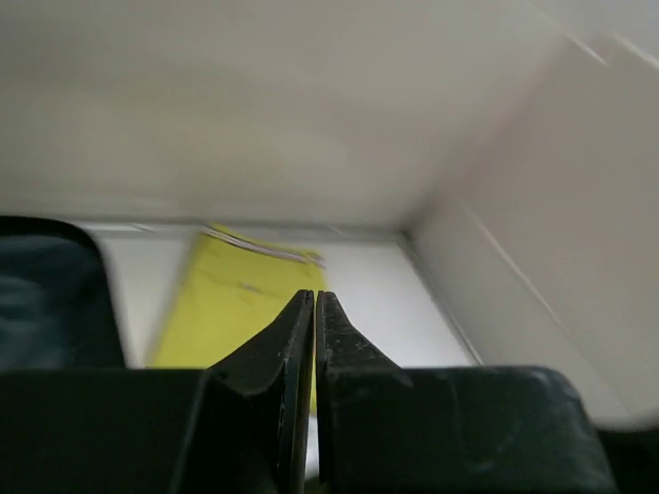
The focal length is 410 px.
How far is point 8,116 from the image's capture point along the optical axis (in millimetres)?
466

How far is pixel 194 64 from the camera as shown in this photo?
501mm

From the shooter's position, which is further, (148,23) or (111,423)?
(148,23)

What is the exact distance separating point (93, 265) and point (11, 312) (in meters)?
0.101

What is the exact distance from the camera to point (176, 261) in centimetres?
64.3

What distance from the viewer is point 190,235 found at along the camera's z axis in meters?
0.690

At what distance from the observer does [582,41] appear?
0.691 m

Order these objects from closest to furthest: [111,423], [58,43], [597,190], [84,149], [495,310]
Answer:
[111,423]
[58,43]
[84,149]
[597,190]
[495,310]

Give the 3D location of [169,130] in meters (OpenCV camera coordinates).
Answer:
(-0.217, -0.158, 0.558)

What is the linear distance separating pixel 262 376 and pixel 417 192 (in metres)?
0.872

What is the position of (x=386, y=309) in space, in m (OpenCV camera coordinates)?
(0.110, 0.121, 0.785)

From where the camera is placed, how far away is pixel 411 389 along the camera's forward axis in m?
0.032

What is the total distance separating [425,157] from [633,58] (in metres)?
0.355

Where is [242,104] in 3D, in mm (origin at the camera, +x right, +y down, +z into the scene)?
(-120, -197, 570)

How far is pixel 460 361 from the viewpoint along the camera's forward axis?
2.562 ft

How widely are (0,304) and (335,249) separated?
1.787ft

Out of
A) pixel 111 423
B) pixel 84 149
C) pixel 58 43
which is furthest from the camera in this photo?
pixel 84 149

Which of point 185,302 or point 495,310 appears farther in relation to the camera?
point 495,310

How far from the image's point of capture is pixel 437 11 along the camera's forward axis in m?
0.575

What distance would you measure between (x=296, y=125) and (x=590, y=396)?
2.197ft

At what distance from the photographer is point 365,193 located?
0.841 m

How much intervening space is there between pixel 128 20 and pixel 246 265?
36.2 centimetres

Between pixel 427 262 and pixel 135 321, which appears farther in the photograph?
pixel 427 262
